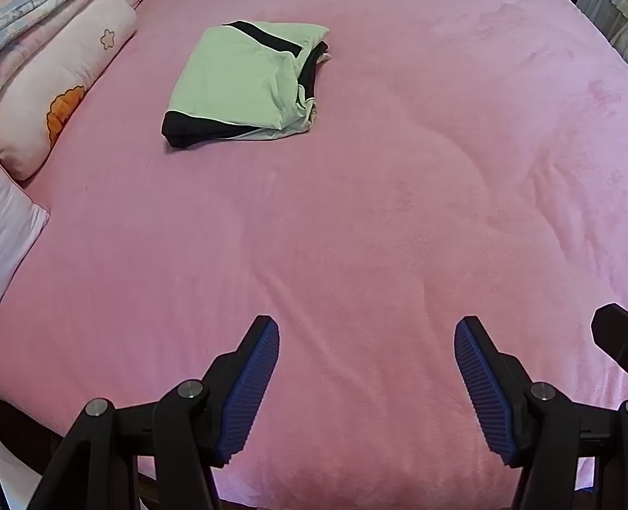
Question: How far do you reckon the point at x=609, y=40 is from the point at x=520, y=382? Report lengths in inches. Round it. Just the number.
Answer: 68

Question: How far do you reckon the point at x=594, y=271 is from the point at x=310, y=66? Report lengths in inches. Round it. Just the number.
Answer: 21

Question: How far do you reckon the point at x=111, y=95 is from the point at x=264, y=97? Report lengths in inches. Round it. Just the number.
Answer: 17

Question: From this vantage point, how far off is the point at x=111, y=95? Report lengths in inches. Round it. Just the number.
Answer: 24

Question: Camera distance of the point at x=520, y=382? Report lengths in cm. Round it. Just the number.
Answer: 7

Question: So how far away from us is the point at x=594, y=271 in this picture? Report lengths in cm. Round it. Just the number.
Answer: 34

